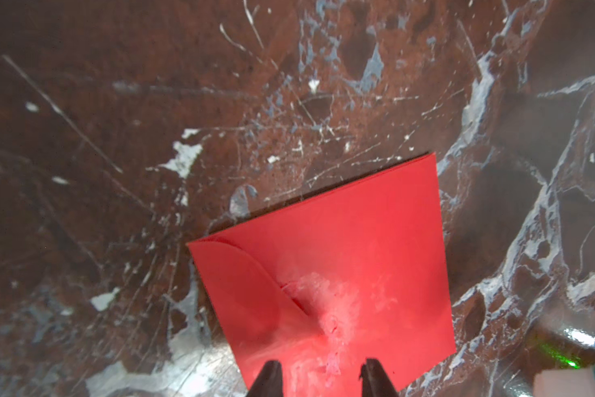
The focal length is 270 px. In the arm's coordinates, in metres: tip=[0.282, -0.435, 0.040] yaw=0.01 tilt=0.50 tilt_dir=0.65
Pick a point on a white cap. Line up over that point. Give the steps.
White cap: pixel (566, 391)
Where the gripper would land: (302, 340)
Gap right in the picture ≈ 0.083 m
Gap up in the picture ≈ -0.010 m
Picture right, in the arm's axes = (cos(yaw), sin(yaw)) = (cos(0.01), sin(0.01)) = (1.000, 0.010)
Picture up, in the arm's axes = (-sin(yaw), cos(yaw)) = (-0.010, 1.000)
Move = gap right × picture right + gap up × picture up = 0.083 × (1.000, 0.010) + (-0.010) × (-0.010, 1.000) = (0.083, -0.009) m
Goal = tip + move = (0.282, -0.435) + (0.083, -0.009) = (0.365, -0.444) m
Length of the move = √(0.083² + (-0.009)²) = 0.083 m
Already lined up (within 0.02 m)? 0.083 ≥ 0.02, so no
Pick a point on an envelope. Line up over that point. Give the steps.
Envelope: pixel (325, 278)
Where the gripper would land: (302, 340)
Gap right in the picture ≈ 0.010 m
Gap up in the picture ≈ 0.024 m
Picture right, in the arm's axes = (cos(yaw), sin(yaw)) = (cos(0.01), sin(0.01)) = (1.000, 0.010)
Picture up, in the arm's axes = (-sin(yaw), cos(yaw)) = (-0.010, 1.000)
Move = gap right × picture right + gap up × picture up = 0.010 × (1.000, 0.010) + 0.024 × (-0.010, 1.000) = (0.010, 0.024) m
Goal = tip + move = (0.282, -0.435) + (0.010, 0.024) = (0.292, -0.411) m
Length of the move = √(0.010² + 0.024²) = 0.026 m
Already lined up (within 0.02 m)? 0.026 ≥ 0.02, so no
